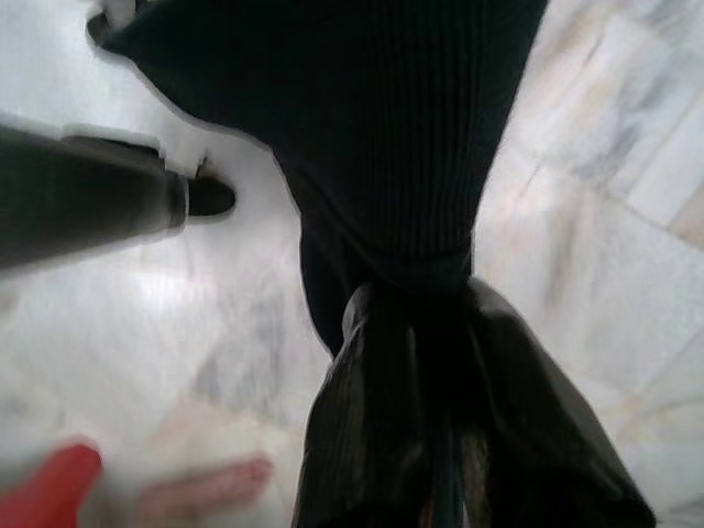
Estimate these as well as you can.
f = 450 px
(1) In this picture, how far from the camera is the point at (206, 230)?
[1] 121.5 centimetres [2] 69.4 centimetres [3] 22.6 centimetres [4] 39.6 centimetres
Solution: 2
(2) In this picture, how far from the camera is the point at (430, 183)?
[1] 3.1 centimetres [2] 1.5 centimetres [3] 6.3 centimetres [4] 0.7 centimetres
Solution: 3
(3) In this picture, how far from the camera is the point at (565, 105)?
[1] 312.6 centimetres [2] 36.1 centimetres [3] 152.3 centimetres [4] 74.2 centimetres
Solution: 4
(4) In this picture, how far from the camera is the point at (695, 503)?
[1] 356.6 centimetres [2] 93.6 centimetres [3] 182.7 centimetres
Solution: 2
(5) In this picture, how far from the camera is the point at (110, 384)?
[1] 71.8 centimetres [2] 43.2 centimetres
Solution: 1
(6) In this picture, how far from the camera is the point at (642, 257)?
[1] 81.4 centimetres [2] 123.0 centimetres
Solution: 1
